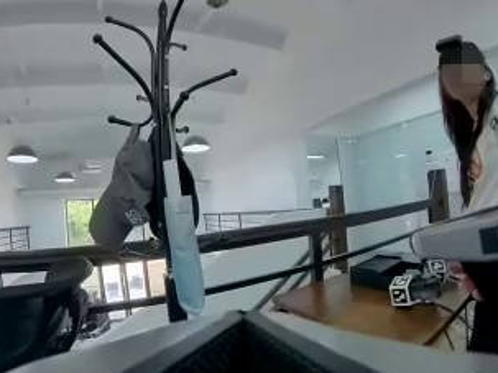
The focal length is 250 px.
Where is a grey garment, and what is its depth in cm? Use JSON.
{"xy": [119, 211], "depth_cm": 51.2}
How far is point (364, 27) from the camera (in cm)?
257.2
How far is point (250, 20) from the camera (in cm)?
311.5
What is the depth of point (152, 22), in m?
2.992
